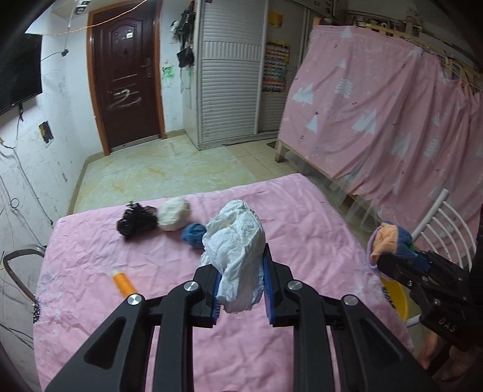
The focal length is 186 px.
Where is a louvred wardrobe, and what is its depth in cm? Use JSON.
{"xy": [229, 70], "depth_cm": 150.5}
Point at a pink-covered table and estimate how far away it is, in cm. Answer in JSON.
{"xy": [272, 347], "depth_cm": 16.2}
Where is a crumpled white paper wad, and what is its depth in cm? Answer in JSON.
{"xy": [239, 243], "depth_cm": 9.7}
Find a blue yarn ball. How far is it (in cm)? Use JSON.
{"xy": [192, 234], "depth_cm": 24.6}
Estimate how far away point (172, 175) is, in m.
1.634
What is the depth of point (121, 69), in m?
1.362
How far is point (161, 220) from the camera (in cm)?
25.9
